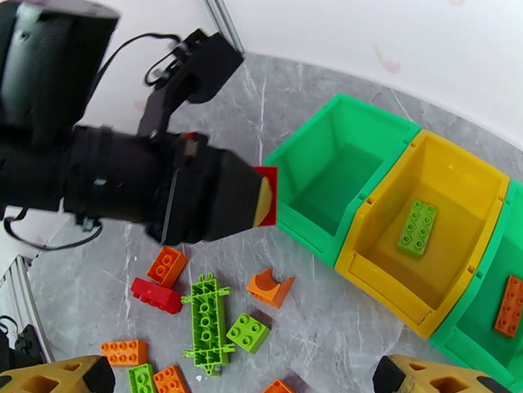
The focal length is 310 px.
Prompt: If a tool must reach the lime brick located at (417, 228) from the side not facing the scattered legos, is that right or left, from the camera's view?
a: left
b: right
Response: b

Prompt: In OpenGL-style texture coordinates with v = 0 at the bottom of the image, which has the smaller v, the scattered legos or the lime brick located at (417, 228)?
a: the scattered legos
b: the lime brick
Response: a

Prompt: In the camera's image, would moving the lime brick located at (417, 228) straight to the right head it toward the scattered legos?
a: no
b: yes
Response: a

Prompt: Is the yellow bin located at (383, 283) closest to the left or right edge of the photo?
a: right
b: left
Response: a

Prompt: Rotate the picture 90 degrees clockwise: which edge, top or bottom, is the yellow bin located at (383, 283) now closer to?
a: top
b: bottom
Response: b

